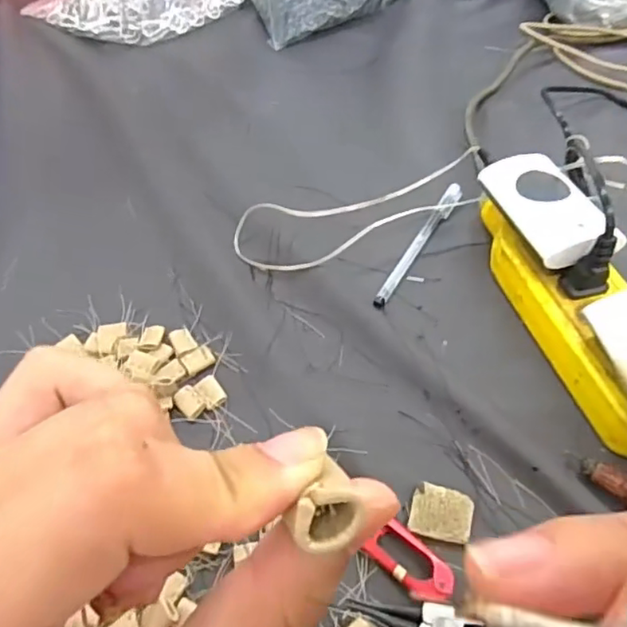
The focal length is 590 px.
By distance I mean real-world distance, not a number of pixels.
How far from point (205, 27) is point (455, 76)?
0.966 feet

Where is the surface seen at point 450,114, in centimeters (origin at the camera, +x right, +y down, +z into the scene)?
(12.3, -18.0, 54.0)

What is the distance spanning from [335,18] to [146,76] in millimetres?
215

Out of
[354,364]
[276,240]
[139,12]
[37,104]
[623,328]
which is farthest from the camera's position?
[139,12]

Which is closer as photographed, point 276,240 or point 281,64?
point 276,240

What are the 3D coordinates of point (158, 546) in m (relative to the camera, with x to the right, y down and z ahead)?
(-0.022, 0.033, 0.085)

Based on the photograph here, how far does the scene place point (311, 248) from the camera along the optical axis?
44.6cm

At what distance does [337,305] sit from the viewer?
1.381ft

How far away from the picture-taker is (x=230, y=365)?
1.279ft

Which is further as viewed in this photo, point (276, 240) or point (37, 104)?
point (37, 104)

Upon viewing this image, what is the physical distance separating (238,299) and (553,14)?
0.490m

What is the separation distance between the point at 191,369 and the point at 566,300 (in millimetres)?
241

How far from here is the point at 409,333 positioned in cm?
40.6

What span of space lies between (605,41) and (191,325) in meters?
0.527

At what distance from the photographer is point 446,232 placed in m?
0.463

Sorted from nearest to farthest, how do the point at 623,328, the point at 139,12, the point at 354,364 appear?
the point at 623,328 → the point at 354,364 → the point at 139,12

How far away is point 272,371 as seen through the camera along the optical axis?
0.385m

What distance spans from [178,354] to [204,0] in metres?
0.486

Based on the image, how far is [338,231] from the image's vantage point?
45.5 centimetres

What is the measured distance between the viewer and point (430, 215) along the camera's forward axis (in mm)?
467

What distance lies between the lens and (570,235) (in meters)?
0.373

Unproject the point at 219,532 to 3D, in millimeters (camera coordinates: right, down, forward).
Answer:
(-15, 34, 92)

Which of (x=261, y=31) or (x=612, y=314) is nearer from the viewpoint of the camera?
(x=612, y=314)
